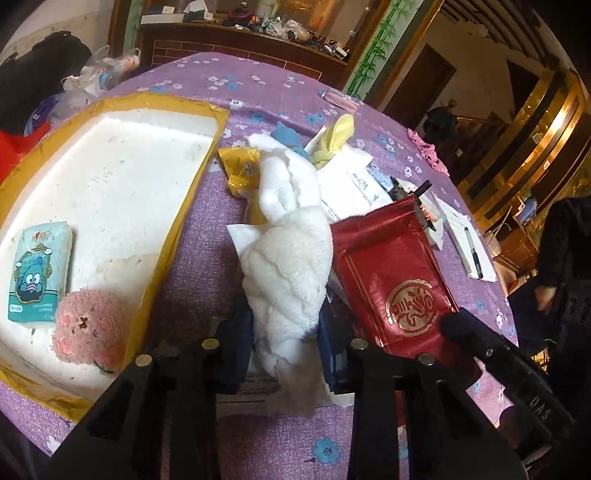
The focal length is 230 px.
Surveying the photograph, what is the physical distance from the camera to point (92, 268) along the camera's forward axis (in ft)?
0.39

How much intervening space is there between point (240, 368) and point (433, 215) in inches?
12.78

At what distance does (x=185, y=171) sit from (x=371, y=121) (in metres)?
0.55

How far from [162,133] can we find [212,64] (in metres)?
0.40

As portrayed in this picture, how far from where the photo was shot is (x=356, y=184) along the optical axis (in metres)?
0.20

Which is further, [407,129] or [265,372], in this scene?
[407,129]

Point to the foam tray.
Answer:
(192, 174)

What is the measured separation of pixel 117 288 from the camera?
12.2cm

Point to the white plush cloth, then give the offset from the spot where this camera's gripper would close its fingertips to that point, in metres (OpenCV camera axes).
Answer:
(288, 266), offset (0.002, -0.025, -0.031)

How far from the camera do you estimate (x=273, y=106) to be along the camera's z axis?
366mm

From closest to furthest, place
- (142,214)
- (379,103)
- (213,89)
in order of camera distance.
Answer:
(142,214), (213,89), (379,103)

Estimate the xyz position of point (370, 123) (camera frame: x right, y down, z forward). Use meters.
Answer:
(0.226, -0.315, 0.514)

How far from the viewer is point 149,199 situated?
170mm

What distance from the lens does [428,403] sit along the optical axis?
4.5cm

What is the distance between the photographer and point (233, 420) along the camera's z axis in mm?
104

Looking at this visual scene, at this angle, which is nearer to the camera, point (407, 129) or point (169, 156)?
point (169, 156)

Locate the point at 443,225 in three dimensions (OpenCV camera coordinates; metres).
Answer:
(0.294, -0.034, 0.347)

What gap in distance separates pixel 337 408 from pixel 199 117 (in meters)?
0.31

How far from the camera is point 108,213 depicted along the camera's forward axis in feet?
0.48
